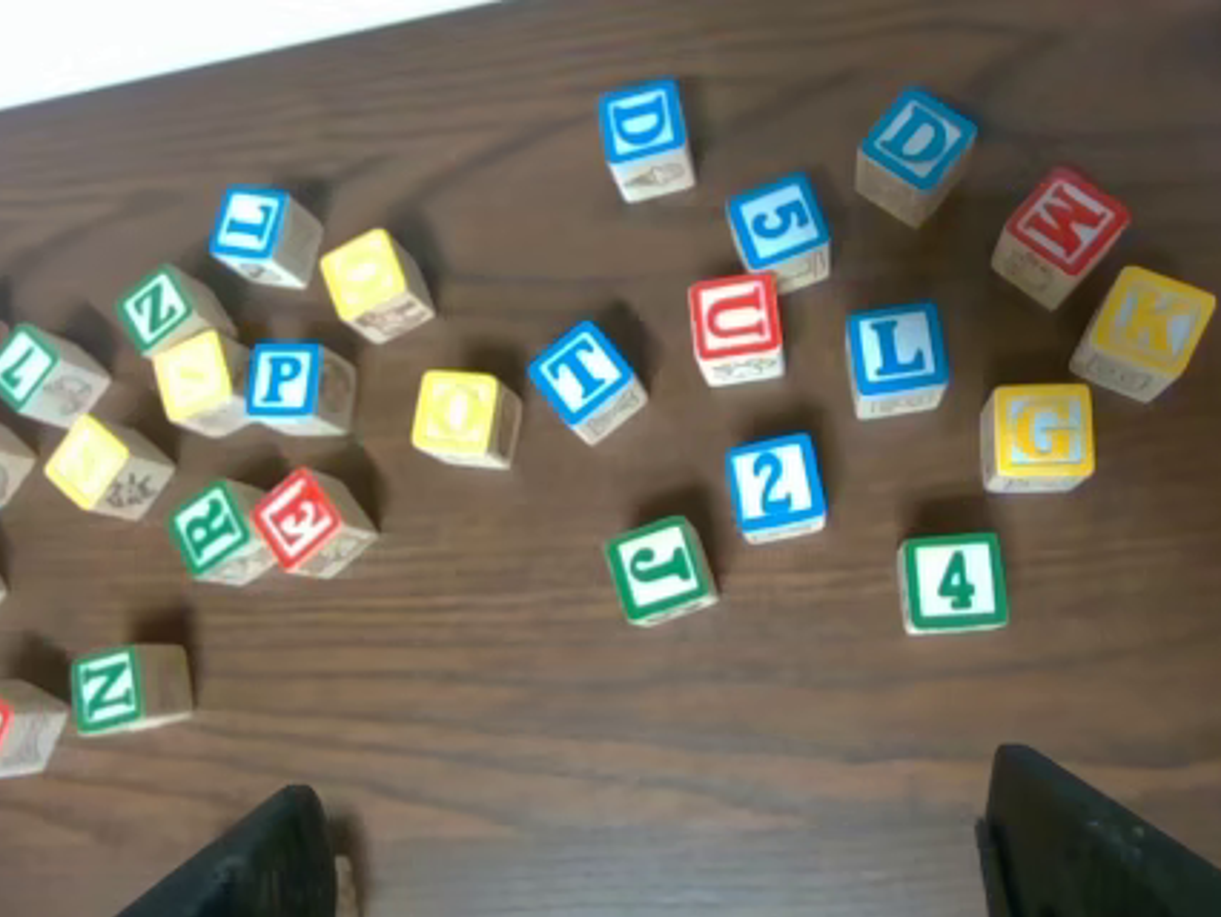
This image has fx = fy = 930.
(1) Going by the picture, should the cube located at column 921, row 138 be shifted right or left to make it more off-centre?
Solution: right
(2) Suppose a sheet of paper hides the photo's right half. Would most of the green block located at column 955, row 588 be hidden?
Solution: yes
